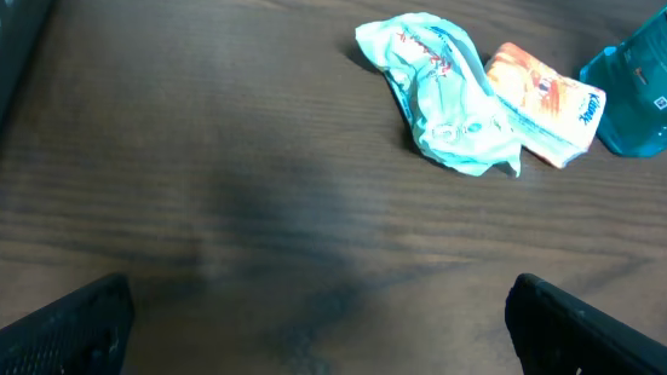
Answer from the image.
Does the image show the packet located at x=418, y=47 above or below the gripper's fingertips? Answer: above
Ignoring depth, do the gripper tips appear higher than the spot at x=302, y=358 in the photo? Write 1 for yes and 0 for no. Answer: 1
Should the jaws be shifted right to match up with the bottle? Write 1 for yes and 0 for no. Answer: 1
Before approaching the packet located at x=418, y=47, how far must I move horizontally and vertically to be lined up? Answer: 6.0 centimetres right; 3.0 centimetres up
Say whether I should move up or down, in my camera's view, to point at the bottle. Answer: up
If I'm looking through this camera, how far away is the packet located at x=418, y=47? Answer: 22.5 centimetres
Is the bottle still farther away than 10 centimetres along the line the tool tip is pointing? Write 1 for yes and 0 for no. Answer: 1
